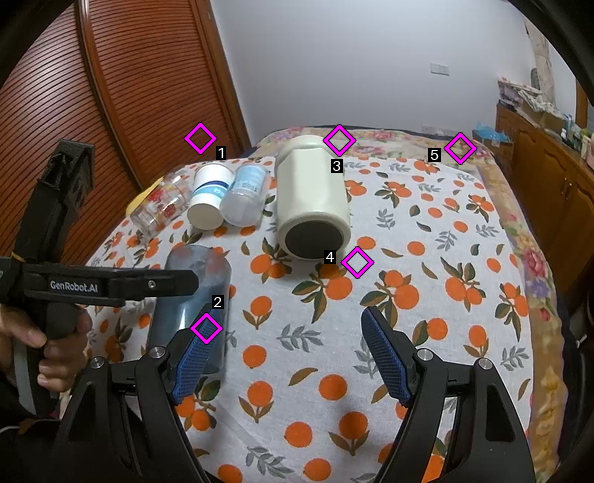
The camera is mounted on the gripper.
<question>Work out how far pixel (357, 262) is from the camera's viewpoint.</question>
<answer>8.9 in</answer>
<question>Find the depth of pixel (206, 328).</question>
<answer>3.7 in</answer>
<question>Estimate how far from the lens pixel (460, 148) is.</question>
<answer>35.5 in</answer>
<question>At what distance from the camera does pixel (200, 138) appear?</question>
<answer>41.7 in</answer>
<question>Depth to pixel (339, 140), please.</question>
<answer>45.1 in</answer>
